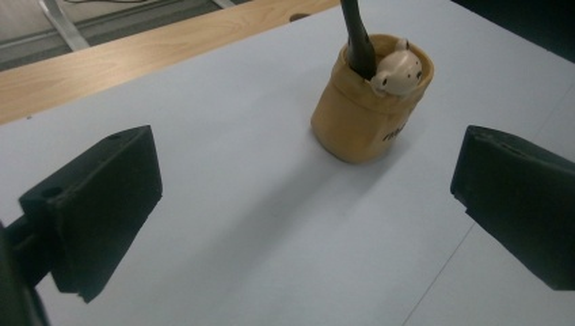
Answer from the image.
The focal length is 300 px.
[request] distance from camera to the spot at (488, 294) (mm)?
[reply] It's about 205 millimeters away.
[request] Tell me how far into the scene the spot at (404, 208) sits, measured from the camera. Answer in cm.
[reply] I'd say 23.7 centimeters.
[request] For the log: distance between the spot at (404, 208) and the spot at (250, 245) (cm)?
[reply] Close to 12.7 centimeters.
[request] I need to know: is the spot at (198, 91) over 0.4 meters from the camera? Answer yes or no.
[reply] no
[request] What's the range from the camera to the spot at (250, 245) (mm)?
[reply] 201 millimeters.
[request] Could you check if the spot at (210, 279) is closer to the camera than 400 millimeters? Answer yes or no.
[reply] yes
